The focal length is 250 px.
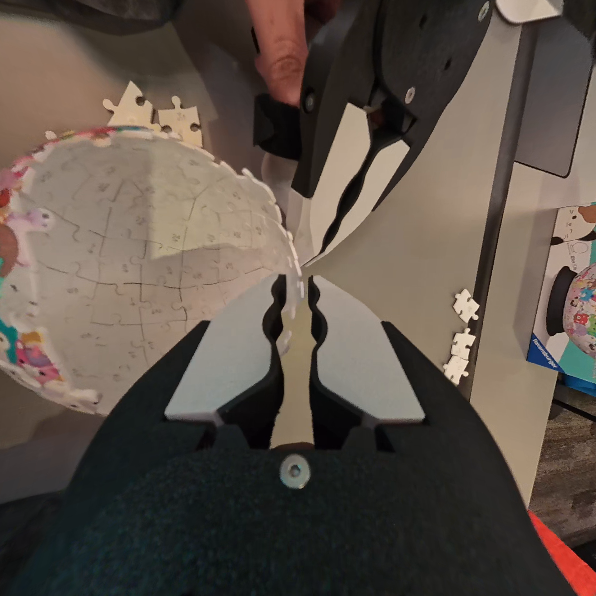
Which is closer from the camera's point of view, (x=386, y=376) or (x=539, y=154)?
(x=386, y=376)

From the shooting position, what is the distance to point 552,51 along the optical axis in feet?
0.87

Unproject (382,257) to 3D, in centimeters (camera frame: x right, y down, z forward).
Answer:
(8.1, -3.9, 24.0)

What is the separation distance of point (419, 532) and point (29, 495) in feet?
0.89

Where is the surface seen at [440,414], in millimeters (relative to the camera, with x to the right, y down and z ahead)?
(36, 30, 64)

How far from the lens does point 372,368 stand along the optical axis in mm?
75

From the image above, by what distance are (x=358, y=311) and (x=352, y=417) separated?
44 mm

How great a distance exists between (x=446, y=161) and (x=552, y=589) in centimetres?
29.5

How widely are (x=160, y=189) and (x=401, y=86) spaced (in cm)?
12.7

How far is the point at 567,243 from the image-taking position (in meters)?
0.29

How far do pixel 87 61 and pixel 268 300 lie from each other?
199 mm

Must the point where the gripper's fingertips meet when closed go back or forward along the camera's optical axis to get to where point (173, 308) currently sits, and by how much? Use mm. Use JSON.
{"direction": "forward", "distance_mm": 37}

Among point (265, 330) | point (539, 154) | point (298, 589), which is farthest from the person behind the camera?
point (539, 154)

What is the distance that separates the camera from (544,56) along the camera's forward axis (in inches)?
10.39

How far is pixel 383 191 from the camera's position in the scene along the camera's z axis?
0.510 ft

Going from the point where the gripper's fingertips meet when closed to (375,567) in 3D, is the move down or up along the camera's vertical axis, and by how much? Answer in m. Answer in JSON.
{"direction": "down", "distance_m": 0.052}

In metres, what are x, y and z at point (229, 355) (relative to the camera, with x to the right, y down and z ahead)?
(-0.021, 0.018, 0.079)

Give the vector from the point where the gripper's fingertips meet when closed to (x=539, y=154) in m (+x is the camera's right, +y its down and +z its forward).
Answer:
(0.271, -0.151, 0.138)

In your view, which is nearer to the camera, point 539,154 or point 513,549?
point 513,549

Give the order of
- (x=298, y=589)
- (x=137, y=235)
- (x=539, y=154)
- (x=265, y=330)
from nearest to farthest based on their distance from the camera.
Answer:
(x=298, y=589)
(x=265, y=330)
(x=137, y=235)
(x=539, y=154)

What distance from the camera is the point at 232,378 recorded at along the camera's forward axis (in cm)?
7.2

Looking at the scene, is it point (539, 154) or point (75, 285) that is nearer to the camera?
point (75, 285)

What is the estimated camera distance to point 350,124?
0.11 m

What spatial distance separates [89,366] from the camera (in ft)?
0.32

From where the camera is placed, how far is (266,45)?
4.29 inches

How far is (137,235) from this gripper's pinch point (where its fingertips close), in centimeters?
10.0

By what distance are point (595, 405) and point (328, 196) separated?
2381mm
